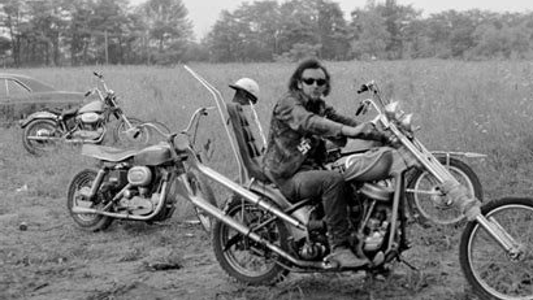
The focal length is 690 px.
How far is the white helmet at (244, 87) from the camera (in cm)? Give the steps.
Endpoints: (229, 83), (258, 101)
Actual size ≈ 29.0 cm
Size in pixels = √((258 - 229)² + (101 - 83)²) = 34 px
Depth = focal length × actual size / size in pixels = 690 × 29.0 / 34 = 588.5 cm
